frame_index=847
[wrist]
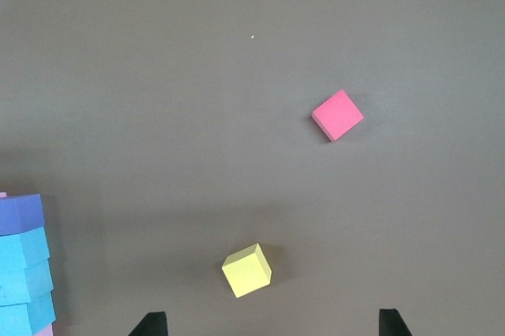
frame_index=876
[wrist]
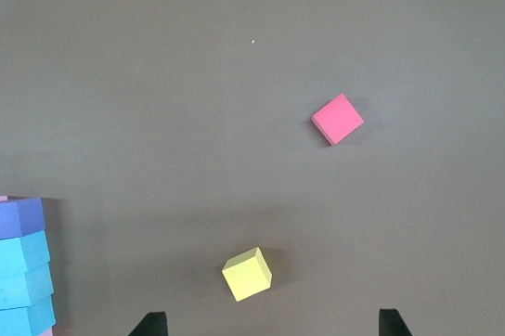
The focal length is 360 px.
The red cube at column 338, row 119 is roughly 6.5 centimetres across.
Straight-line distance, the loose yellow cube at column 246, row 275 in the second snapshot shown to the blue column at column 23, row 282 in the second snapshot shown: 37.6 centimetres.
